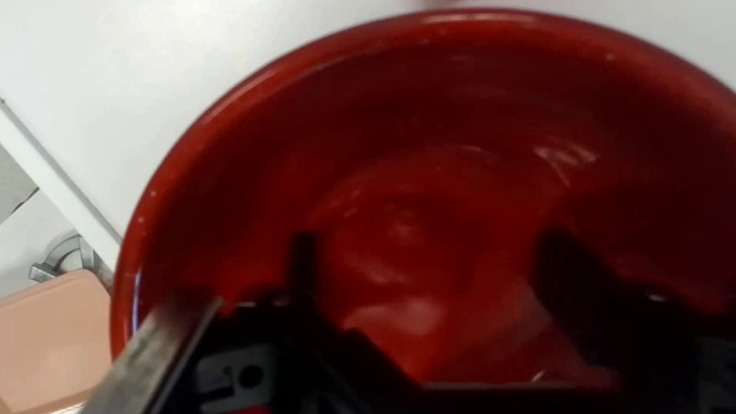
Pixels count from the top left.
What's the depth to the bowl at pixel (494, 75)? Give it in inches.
4.5 in
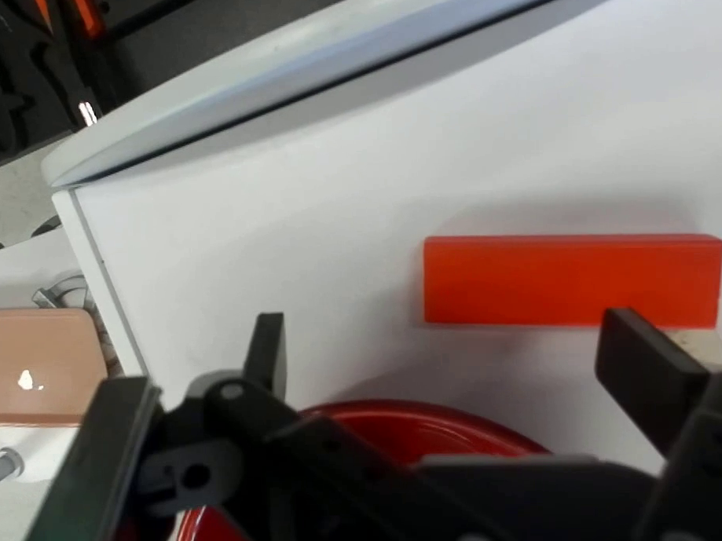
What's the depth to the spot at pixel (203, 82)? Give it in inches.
6.4 in
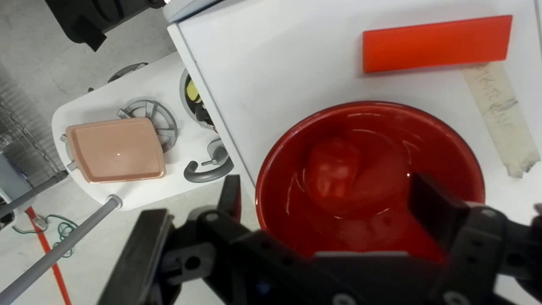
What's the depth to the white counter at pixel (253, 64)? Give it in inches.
9.9 in
